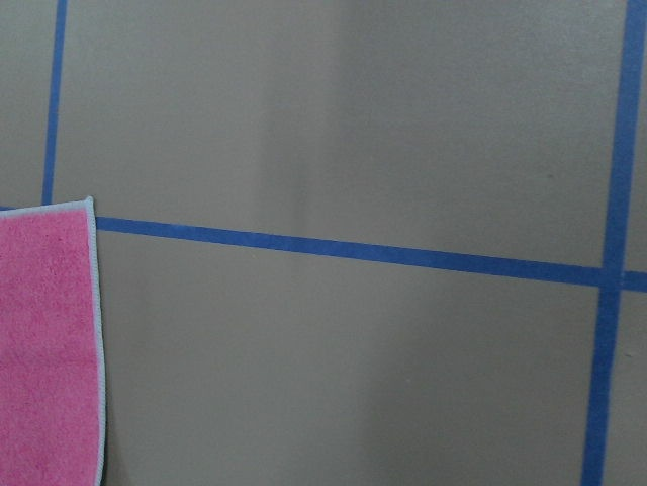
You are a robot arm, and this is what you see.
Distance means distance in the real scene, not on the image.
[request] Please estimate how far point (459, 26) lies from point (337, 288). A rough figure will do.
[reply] 17 cm.
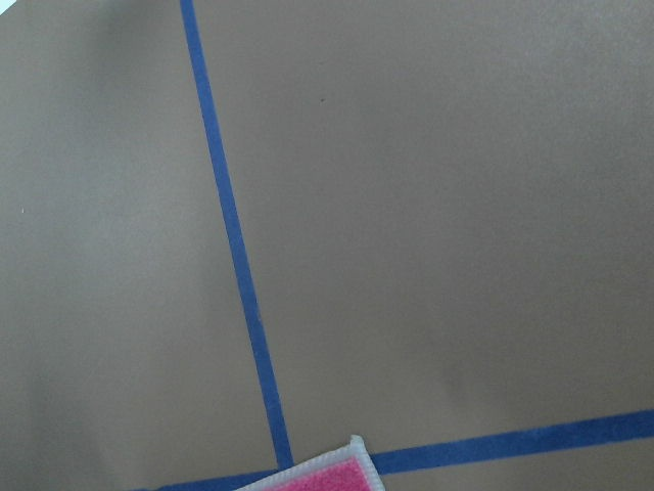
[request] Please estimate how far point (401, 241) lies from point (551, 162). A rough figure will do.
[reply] 8 cm.
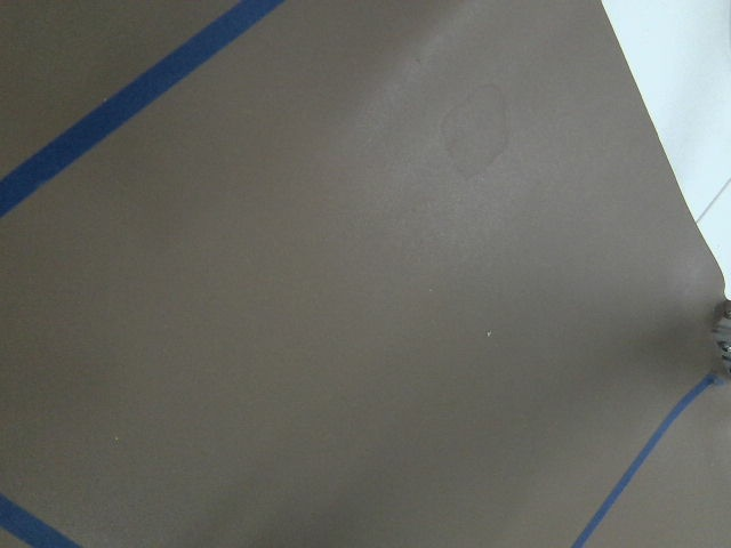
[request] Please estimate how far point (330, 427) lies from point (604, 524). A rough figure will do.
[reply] 25 cm.
